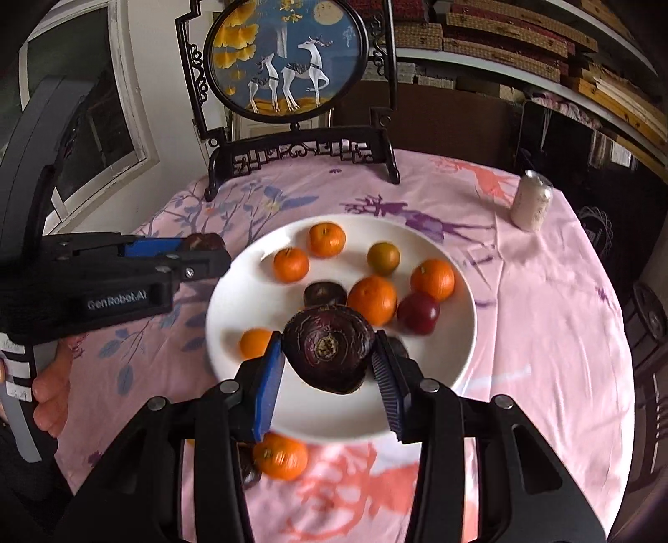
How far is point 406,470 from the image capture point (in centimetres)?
14.7

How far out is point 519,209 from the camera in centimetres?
32.1

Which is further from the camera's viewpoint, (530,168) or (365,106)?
(365,106)

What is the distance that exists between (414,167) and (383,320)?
40.6 centimetres

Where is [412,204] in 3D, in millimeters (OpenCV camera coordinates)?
(131, -108, 387)

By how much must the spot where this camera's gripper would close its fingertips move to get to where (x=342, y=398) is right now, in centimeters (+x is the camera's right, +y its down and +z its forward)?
(0.8, 6.6, 6.2)

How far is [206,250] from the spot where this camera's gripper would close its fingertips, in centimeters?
9.2

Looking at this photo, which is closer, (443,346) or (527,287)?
(443,346)

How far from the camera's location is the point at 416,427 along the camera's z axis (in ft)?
0.204

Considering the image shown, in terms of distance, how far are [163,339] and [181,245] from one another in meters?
0.153

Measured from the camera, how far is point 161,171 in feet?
3.447

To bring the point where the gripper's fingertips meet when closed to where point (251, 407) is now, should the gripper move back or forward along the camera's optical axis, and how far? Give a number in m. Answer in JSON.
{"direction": "back", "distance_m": 0.060}

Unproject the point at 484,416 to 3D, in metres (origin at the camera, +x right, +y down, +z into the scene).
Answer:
(0.049, 0.046, 0.061)

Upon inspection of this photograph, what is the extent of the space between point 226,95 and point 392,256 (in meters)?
0.431

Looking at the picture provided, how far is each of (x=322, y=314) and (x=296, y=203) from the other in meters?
0.320

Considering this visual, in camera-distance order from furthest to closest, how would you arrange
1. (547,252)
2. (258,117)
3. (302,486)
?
(258,117)
(547,252)
(302,486)

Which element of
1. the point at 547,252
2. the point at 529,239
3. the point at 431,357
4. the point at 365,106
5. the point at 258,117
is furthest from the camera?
the point at 365,106

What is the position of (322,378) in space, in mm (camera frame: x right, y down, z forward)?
(-3, 44, 100)

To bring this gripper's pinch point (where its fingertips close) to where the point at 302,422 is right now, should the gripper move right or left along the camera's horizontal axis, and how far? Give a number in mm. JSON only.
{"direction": "left", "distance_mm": 22}

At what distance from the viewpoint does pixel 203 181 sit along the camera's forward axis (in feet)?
1.733

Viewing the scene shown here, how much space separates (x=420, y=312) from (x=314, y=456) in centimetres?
14.7

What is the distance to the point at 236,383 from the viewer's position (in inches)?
2.99

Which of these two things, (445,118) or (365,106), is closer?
(445,118)

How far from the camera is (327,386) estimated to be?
100mm

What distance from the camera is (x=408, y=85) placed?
0.836 m

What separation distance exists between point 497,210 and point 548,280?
17.0cm

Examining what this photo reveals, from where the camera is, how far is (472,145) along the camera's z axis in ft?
2.819
